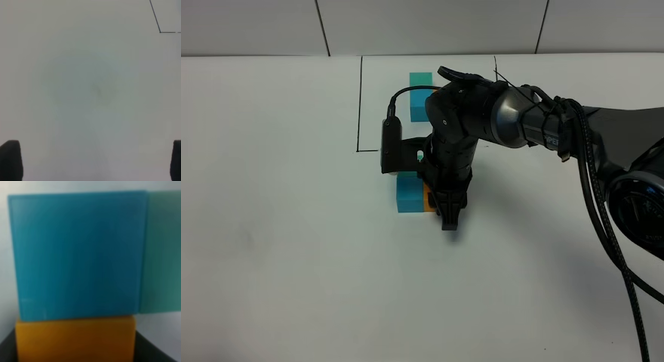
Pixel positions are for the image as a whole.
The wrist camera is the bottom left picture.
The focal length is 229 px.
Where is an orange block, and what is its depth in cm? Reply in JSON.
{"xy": [75, 341], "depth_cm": 8.9}
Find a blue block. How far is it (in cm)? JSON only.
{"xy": [77, 256], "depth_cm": 8.0}
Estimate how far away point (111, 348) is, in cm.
9.0
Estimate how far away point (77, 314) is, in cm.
8.7
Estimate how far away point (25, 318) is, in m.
0.09
